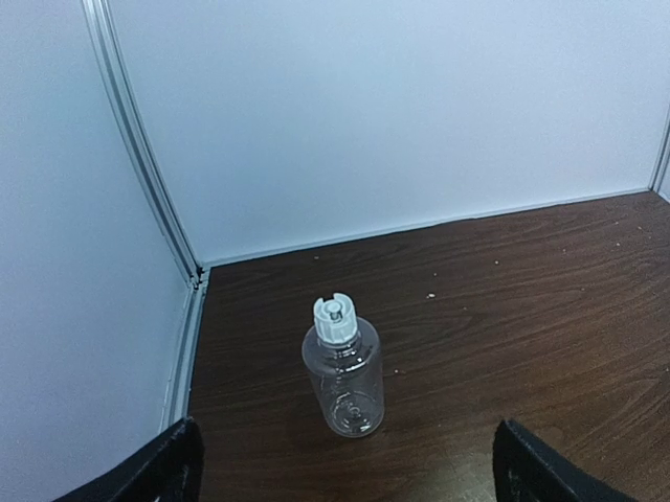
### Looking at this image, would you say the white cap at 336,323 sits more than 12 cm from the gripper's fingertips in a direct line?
yes

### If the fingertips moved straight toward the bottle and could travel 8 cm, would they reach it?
no

